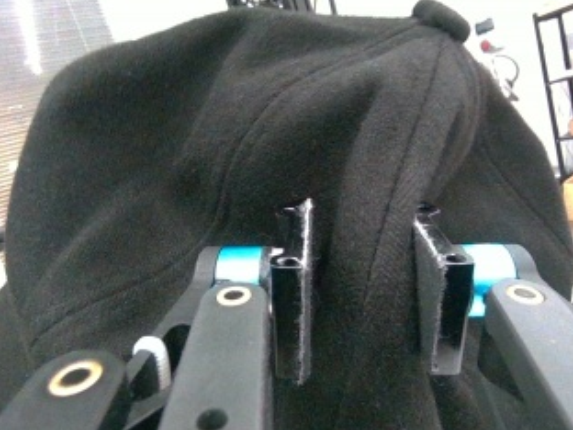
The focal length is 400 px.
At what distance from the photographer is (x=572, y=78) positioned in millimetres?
2599

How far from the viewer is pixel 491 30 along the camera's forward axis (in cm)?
283.5

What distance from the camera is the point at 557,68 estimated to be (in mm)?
2608

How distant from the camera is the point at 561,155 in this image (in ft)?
8.813

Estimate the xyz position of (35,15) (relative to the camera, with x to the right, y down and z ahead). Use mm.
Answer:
(-1126, -899, 1867)

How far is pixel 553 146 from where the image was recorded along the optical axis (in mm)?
2683

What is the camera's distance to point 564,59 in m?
2.597

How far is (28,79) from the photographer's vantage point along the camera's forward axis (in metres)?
1.837

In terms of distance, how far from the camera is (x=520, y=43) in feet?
8.862

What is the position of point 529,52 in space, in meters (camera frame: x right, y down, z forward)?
(1.696, -1.134, 2.664)

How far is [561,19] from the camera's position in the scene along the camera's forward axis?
254.2cm

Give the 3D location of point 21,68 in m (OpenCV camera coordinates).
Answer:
(-1.165, -0.644, 1.827)
